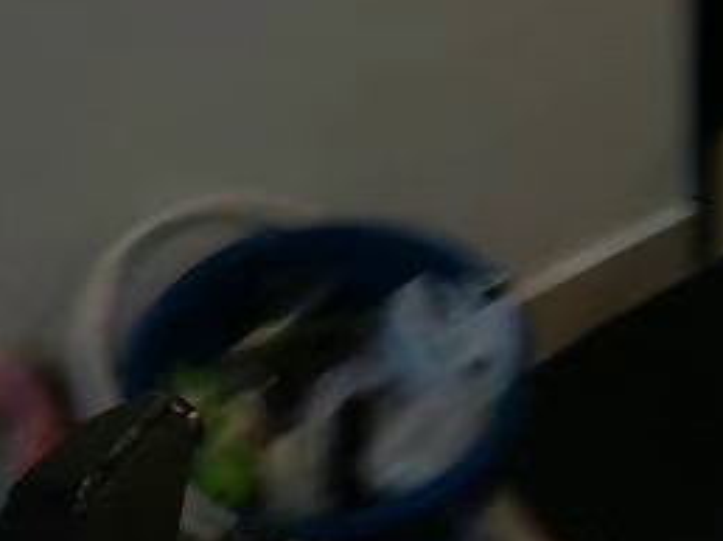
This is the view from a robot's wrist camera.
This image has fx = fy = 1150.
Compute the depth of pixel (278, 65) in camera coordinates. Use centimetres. Roughly 87 centimetres from the viewpoint.
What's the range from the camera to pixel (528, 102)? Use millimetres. Roughly 998 millimetres from the viewpoint.
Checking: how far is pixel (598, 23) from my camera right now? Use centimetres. I'd estimate 98 centimetres.
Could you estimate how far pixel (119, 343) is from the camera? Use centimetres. Somewhere near 87 centimetres.
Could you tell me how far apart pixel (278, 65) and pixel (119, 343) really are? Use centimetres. Roughly 24 centimetres in a straight line.
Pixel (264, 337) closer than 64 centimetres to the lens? Nope
